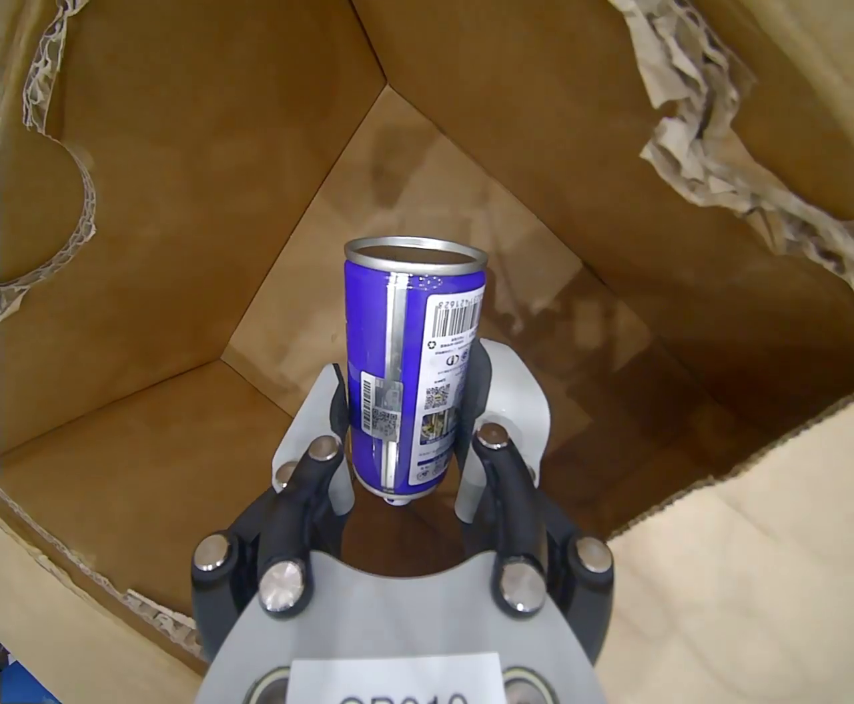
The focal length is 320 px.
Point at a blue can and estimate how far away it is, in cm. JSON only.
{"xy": [413, 294], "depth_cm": 8.6}
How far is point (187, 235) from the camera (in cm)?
14.1
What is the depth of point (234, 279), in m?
0.20
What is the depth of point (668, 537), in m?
0.25
